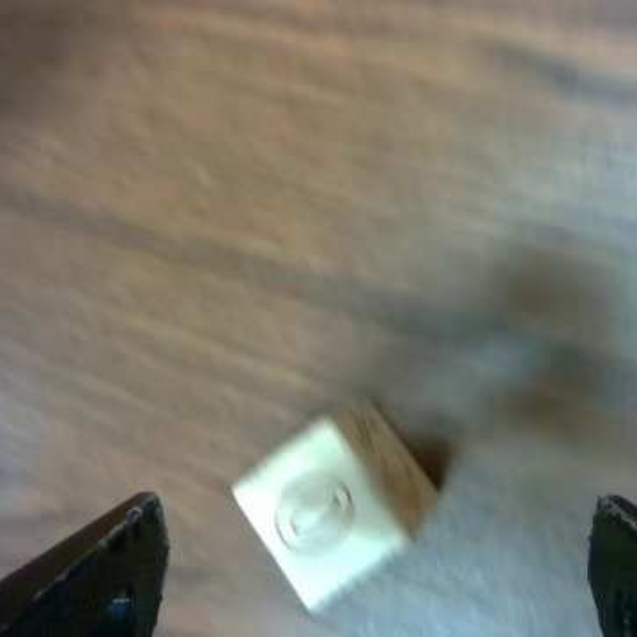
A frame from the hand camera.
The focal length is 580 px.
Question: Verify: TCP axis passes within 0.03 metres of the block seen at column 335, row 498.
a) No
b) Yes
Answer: b) Yes

